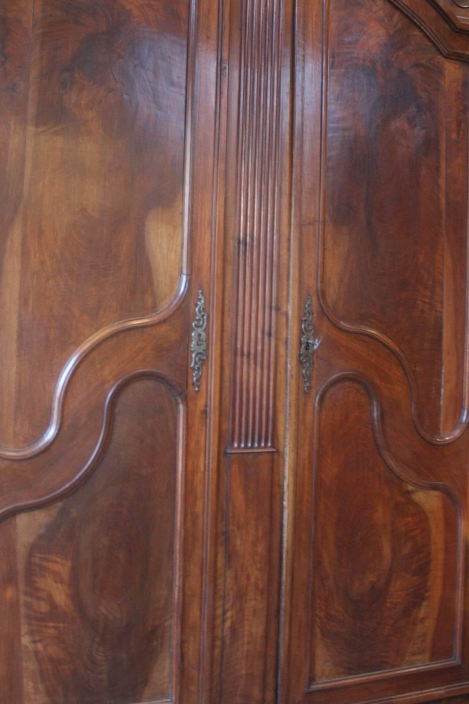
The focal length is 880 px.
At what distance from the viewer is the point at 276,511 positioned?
77.6 inches

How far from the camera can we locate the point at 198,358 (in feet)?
6.14

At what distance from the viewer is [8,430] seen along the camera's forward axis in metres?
1.75

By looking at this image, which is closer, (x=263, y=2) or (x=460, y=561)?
(x=263, y=2)

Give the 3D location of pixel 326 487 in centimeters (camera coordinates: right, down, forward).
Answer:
(21, 31, 203)

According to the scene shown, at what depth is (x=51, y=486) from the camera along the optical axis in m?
1.78

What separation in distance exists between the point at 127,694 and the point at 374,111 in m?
1.40

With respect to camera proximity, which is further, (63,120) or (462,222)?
(462,222)

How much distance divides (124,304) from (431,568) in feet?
3.36

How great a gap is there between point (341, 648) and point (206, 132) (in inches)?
47.7

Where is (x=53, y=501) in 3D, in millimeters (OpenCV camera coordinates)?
(-366, 301, 1789)

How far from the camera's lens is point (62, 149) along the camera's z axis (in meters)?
1.75

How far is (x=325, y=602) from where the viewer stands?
205cm

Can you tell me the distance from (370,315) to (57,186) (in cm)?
78

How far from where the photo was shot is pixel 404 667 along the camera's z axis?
7.13ft

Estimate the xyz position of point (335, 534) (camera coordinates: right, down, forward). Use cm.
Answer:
(23, 42, 205)

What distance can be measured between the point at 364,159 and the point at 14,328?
34.9 inches

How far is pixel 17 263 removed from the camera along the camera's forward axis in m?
1.73

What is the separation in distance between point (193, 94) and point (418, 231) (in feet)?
2.12

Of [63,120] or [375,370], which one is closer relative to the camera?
[63,120]

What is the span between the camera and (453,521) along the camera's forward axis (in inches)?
87.5
